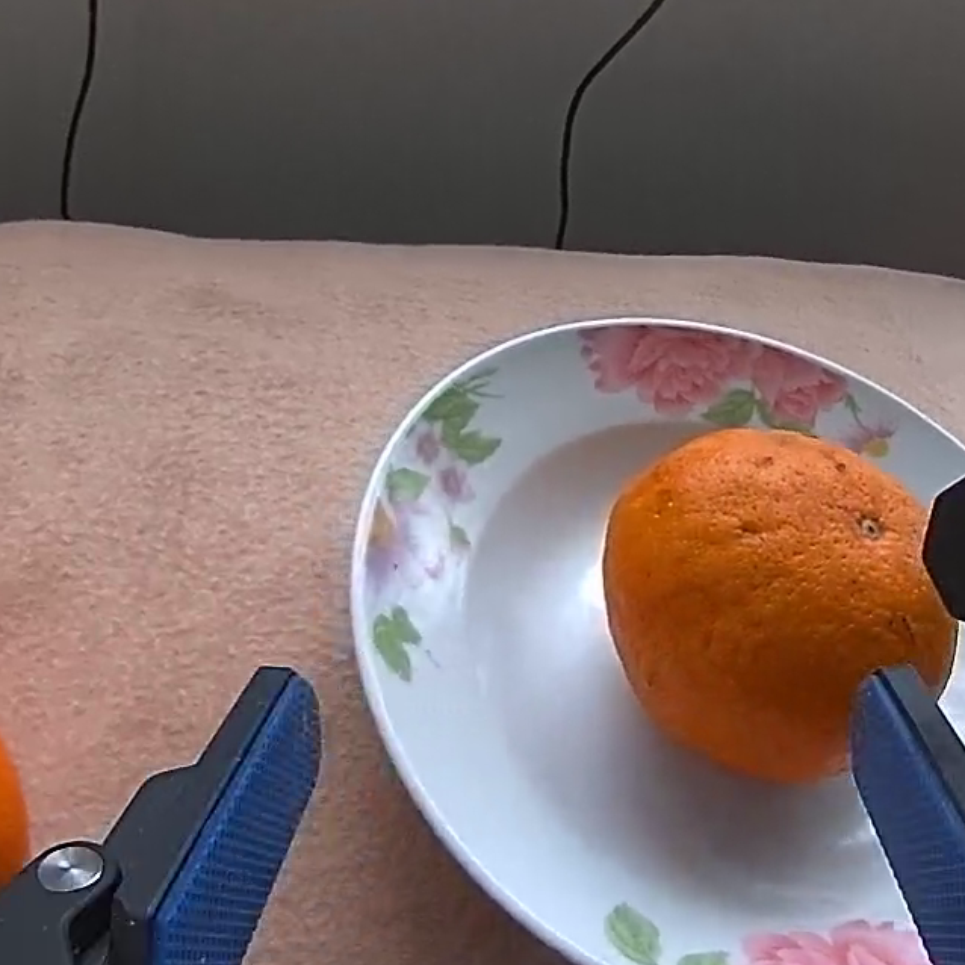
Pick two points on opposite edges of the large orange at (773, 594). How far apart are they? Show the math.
Actual span ≈ 6.7 cm
Edge pixels: (729, 430), (822, 775)
Apparent span = √((822 − 729)² + (775 − 430)²) = 357 px
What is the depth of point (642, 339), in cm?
24.0
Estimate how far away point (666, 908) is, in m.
0.145
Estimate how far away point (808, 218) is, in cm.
51.9
